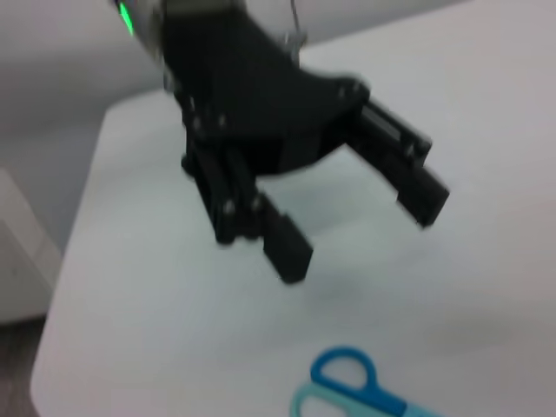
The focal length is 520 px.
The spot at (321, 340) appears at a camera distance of 29.8 centimeters.
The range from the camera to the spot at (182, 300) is 35.2 centimeters.
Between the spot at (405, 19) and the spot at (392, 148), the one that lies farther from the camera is the spot at (405, 19).
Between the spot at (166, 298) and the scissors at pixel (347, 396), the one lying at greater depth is the spot at (166, 298).
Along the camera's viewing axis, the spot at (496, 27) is 55.6 centimeters out.
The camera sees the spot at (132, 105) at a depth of 63.5 centimeters.
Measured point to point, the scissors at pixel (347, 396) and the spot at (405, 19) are 50.3 centimeters apart.
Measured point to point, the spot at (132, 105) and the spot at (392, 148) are 46.5 centimeters apart.
